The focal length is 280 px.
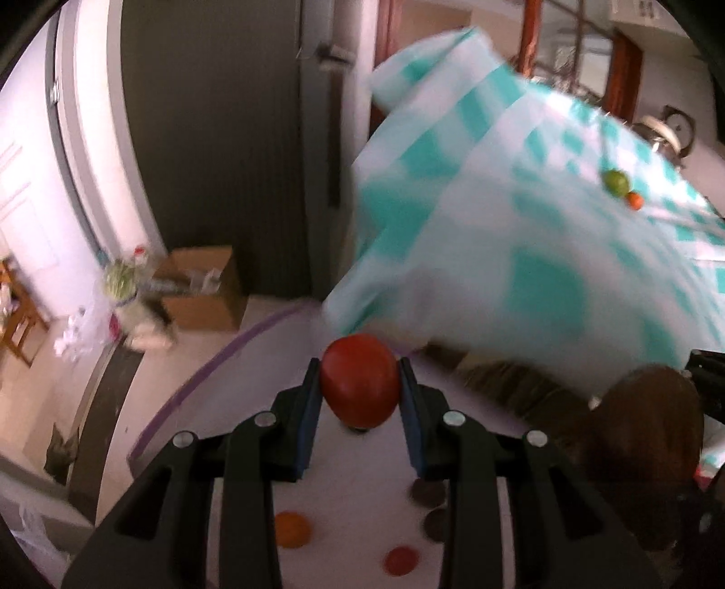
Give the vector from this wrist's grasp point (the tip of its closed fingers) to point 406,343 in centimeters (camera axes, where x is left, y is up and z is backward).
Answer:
(-4.0, -0.5, -10.9)

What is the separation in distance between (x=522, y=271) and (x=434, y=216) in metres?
0.064

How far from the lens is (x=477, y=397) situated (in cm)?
21.1

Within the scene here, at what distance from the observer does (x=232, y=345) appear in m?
0.231

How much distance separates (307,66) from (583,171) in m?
0.659

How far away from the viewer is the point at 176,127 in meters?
0.548

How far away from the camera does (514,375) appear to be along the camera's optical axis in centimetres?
35.0

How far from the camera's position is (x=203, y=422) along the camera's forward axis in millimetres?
226

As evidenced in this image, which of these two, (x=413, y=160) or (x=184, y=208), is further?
(x=184, y=208)

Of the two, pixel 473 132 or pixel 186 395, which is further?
pixel 473 132

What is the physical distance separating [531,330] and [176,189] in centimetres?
94.9

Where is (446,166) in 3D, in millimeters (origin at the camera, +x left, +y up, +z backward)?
(-80, 123, -232)

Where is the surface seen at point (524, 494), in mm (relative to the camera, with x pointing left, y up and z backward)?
(-41, -49, -48)

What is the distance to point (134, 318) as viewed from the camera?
0.797 metres

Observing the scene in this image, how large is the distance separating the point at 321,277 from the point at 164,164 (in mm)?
668

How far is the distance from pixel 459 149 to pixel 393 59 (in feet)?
0.721

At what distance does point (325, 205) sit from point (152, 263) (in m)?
0.646

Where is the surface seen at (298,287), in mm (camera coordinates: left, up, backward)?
(224, 41, -1005)

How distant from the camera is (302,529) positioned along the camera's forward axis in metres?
0.186

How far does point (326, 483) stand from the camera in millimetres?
246

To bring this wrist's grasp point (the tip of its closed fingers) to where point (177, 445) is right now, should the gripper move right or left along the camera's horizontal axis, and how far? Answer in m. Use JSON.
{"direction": "left", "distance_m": 0.051}

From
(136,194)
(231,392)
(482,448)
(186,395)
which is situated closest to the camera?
(482,448)

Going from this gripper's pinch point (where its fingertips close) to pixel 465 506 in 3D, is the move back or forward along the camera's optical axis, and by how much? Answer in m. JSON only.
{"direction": "back", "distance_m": 0.084}

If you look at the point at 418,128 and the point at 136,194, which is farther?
the point at 136,194

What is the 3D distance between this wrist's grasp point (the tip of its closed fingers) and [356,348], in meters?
0.023

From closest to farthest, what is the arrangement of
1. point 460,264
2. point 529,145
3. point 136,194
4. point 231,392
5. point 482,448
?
1. point 482,448
2. point 460,264
3. point 231,392
4. point 529,145
5. point 136,194

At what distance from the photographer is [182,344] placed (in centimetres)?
86.3
